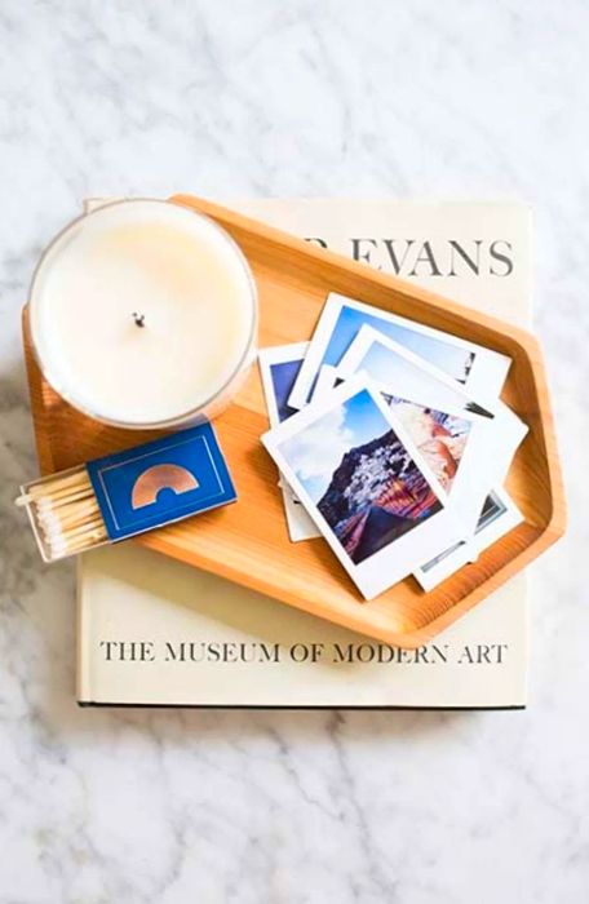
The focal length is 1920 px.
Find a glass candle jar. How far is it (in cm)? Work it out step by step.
Pixel: (144, 315)
Endpoints: (66, 227), (226, 403)
Span in pixels = √((226 - 66)² + (403 - 227)²) = 238 px
Actual span ≈ 10.1 cm
Depth = focal length · actual span / span in pixels = 1920 · 10.1 / 238 = 81.5 cm
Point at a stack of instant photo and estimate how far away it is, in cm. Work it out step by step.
Pixel: (392, 443)
Endpoints: (324, 306), (456, 570)
Span in pixels = √((456 - 324)² + (570 - 306)²) = 295 px
Actual span ≈ 13.2 cm
Depth = focal length · actual span / span in pixels = 1920 · 13.2 / 295 = 85.9 cm
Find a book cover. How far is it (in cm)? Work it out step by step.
Pixel: (268, 637)
Endpoints: (225, 703), (485, 203)
Span in pixels = √((485 - 225)² + (703 - 203)²) = 564 px
Actual span ≈ 25.9 cm
Depth = focal length · actual span / span in pixels = 1920 · 25.9 / 564 = 88.2 cm
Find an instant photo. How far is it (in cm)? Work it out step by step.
Pixel: (363, 484)
Endpoints: (314, 404), (415, 567)
Span in pixels = √((415 - 314)² + (567 - 404)²) = 192 px
Actual span ≈ 8.6 cm
Depth = focal length · actual span / span in pixels = 1920 · 8.6 / 192 = 86.0 cm
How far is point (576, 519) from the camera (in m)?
0.908
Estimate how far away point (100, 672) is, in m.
0.886
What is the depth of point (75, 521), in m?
0.852
